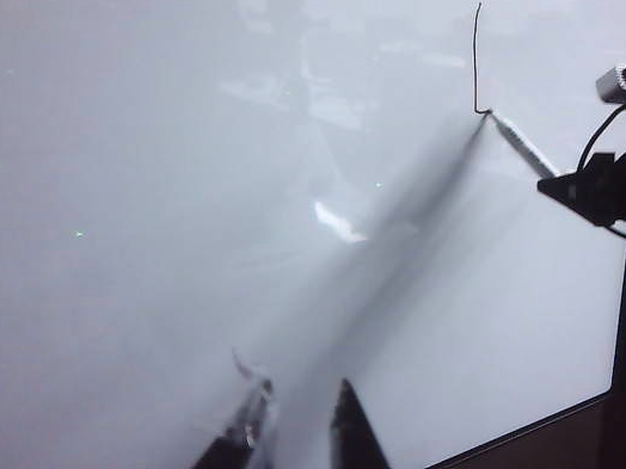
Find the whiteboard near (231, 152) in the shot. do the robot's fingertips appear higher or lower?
Lower.

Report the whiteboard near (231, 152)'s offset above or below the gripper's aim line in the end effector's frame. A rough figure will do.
Down by 11 centimetres.

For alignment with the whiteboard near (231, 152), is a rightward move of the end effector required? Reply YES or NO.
NO.

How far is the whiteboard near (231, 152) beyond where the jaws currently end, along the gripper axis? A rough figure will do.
Roughly 33 centimetres.

